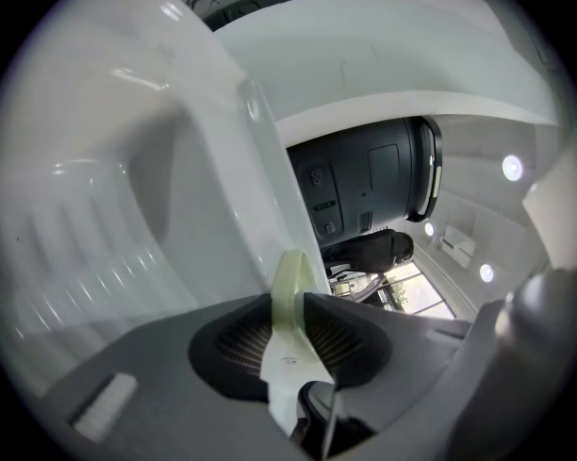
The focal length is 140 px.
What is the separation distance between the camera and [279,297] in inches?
3.97

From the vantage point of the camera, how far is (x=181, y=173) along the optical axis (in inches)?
2.59

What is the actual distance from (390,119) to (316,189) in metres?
0.36

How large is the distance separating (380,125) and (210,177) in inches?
21.05

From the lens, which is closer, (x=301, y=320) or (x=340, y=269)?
(x=301, y=320)

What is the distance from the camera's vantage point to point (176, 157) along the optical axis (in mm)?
62

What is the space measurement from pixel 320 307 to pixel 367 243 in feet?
3.33

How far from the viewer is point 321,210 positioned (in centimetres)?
52.9

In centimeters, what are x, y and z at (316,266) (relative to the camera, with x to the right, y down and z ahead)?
(3.9, 5.1, 19.7)

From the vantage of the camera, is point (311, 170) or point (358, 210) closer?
point (311, 170)

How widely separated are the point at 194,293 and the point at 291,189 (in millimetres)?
138

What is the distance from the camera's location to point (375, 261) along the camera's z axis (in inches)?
37.85

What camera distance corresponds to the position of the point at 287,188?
15.8cm

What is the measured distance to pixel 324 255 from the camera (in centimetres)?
107.1

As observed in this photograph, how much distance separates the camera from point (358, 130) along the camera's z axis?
36.6 centimetres

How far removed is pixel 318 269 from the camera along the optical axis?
0.20m

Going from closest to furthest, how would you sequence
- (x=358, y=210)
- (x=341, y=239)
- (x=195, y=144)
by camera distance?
(x=195, y=144), (x=358, y=210), (x=341, y=239)

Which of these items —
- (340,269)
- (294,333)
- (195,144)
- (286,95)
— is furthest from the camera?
(340,269)

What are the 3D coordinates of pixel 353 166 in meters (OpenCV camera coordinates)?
(0.216, -0.213, 0.427)

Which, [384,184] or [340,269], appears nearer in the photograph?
[384,184]

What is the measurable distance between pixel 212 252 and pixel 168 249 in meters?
0.03

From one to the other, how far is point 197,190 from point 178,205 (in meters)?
0.01

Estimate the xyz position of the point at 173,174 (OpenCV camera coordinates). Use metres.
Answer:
(-0.065, -0.032, 0.064)
